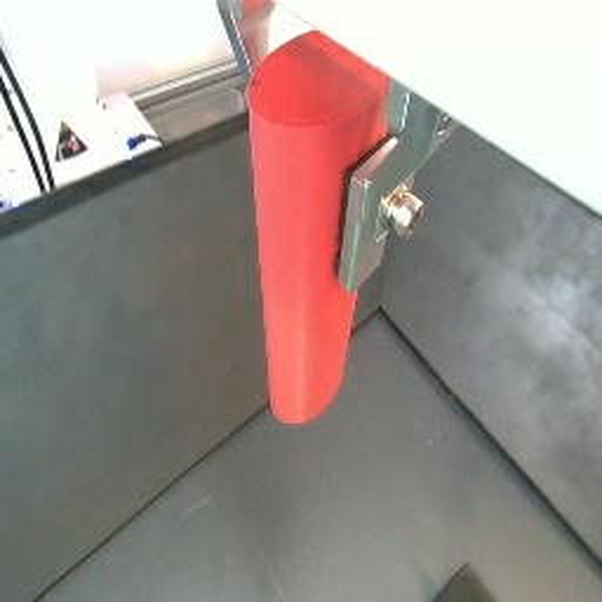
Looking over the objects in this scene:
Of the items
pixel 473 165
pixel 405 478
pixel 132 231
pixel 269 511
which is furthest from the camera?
pixel 473 165

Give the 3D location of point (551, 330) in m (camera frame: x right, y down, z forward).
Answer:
(0.270, 0.021, 0.383)

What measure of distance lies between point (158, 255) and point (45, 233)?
0.087m

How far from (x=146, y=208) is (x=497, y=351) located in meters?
0.381

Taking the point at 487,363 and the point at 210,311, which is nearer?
the point at 210,311

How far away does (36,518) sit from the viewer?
0.973 feet

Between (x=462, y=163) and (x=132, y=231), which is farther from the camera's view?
(x=462, y=163)

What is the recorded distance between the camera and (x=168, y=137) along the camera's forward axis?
2.090ft

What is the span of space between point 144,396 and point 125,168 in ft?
0.509

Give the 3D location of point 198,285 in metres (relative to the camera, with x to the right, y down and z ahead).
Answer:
(-0.092, -0.013, 0.356)

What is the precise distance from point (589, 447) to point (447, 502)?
14.1cm

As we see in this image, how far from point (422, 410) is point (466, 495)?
78mm

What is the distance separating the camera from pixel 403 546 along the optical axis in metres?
0.347

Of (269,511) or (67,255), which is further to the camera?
(269,511)

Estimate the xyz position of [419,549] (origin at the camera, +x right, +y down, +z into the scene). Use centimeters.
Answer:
(12.0, 17.5, 34.7)

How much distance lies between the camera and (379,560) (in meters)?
0.340

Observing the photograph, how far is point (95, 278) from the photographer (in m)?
0.310

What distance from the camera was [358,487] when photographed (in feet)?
1.219

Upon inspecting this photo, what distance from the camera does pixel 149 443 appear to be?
0.339 metres

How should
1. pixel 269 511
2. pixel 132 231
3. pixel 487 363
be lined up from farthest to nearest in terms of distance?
pixel 487 363 → pixel 269 511 → pixel 132 231

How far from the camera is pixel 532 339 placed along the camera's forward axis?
391mm

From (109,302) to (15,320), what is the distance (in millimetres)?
67

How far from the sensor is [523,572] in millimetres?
344
